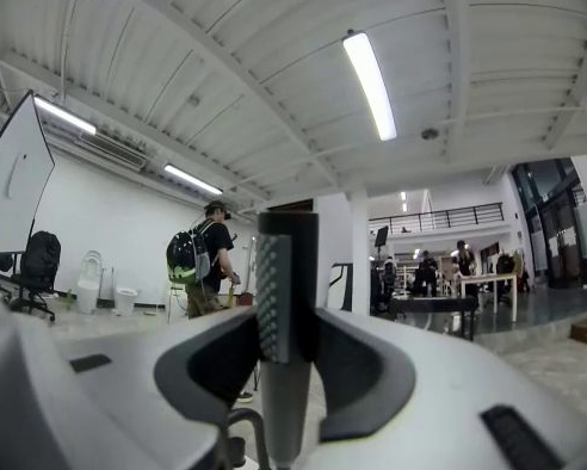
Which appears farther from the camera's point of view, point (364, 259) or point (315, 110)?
point (364, 259)

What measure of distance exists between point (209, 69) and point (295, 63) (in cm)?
86.3

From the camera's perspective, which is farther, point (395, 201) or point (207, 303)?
point (395, 201)

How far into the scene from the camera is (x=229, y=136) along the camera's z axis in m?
2.272

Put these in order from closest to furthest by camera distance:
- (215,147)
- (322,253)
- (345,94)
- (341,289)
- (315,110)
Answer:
(345,94)
(315,110)
(215,147)
(341,289)
(322,253)

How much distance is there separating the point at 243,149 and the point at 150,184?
2.227 meters

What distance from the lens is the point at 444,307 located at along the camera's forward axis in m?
1.621

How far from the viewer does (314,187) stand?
11.029 ft

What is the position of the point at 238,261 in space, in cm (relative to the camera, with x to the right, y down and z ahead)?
(-154.8, 76.6, 489.4)

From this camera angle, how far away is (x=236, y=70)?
3.968 feet

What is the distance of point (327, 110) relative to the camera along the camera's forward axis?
176.9cm

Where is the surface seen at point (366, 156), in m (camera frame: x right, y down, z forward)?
(1.149, -1.196, 2.519)

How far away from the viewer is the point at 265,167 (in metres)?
3.039

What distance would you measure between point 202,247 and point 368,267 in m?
2.202

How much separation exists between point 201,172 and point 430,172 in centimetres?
408.1

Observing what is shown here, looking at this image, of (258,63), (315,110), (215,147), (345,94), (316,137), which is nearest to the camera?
(258,63)

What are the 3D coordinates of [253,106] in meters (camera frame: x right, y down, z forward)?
(-0.463, -1.490, 1.760)

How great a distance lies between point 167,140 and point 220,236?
2.058 meters

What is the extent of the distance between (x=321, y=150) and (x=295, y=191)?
1251 millimetres

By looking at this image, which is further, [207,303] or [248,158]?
[248,158]

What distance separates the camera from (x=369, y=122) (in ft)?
6.100

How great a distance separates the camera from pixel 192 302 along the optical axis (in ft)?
4.814

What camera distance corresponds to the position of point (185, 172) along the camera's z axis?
2681mm
